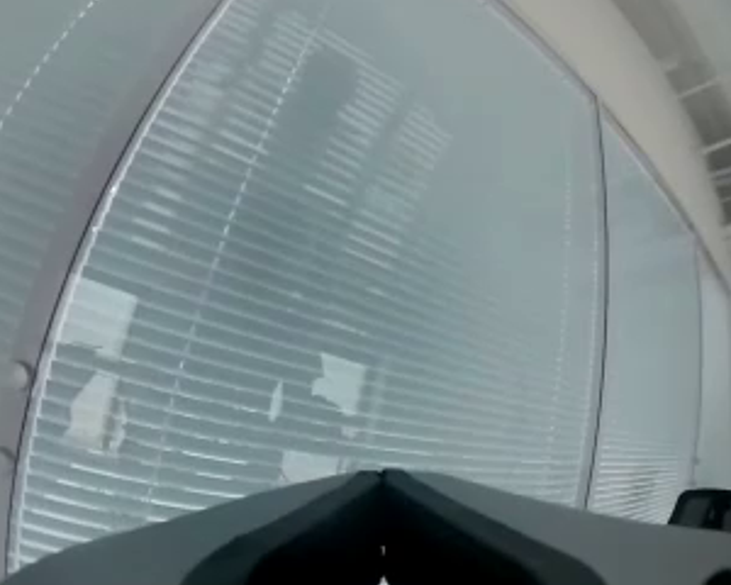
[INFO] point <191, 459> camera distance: 404 millimetres
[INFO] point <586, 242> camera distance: 889 millimetres
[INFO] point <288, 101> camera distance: 536 millimetres
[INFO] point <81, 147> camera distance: 387 millimetres
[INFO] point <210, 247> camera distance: 456 millimetres
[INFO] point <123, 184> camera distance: 411 millimetres
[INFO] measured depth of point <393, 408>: 548 millimetres
